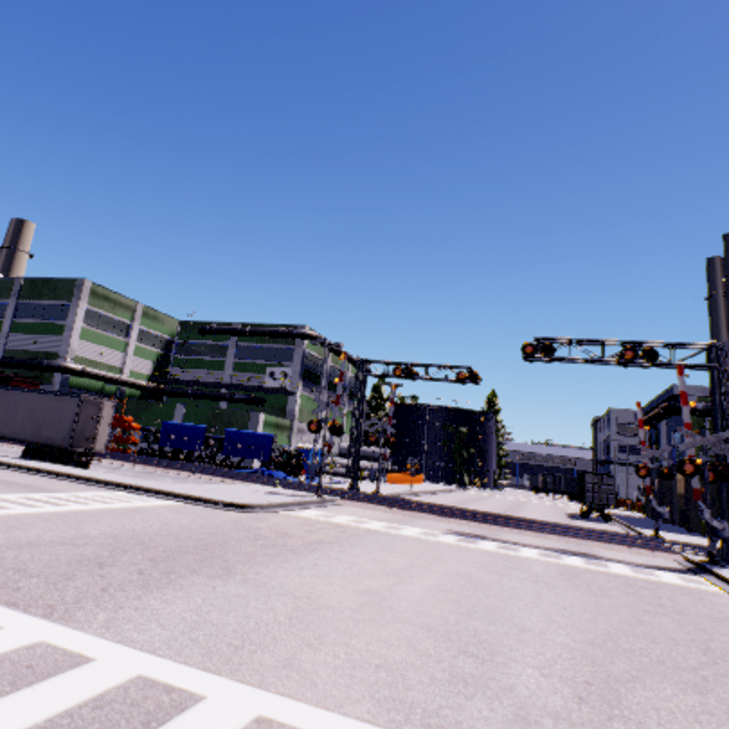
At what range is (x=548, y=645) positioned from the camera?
33.6ft

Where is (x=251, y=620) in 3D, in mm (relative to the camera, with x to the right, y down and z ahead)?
(-1723, 3661, 8852)

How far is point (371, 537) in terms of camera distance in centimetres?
2012

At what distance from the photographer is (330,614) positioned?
388 inches

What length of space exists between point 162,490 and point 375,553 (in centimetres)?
1001

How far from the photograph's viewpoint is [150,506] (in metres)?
19.5

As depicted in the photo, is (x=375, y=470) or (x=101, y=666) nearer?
(x=101, y=666)

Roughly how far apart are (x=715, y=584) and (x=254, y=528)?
574 inches

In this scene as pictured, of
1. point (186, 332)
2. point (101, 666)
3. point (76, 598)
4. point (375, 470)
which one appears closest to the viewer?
point (101, 666)

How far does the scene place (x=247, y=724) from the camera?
5.69 m

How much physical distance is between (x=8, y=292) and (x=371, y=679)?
5883 centimetres

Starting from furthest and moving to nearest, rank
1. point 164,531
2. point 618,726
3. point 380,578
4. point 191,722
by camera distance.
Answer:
point 164,531 > point 380,578 > point 618,726 > point 191,722

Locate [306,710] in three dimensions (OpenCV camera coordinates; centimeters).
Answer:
(-63, 337, 622)

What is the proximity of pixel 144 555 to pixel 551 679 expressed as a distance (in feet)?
25.3

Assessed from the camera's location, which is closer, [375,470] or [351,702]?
[351,702]

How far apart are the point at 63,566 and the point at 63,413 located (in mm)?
21832

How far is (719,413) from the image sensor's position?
87.9 ft

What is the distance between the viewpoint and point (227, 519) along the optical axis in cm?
1922

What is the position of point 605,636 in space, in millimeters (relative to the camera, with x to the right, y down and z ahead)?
(4103, 4644, 11496)

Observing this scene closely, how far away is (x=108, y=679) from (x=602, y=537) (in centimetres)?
2849

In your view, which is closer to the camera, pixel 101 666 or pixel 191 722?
pixel 191 722

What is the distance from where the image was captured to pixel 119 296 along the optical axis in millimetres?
55410

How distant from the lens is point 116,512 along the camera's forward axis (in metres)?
17.1
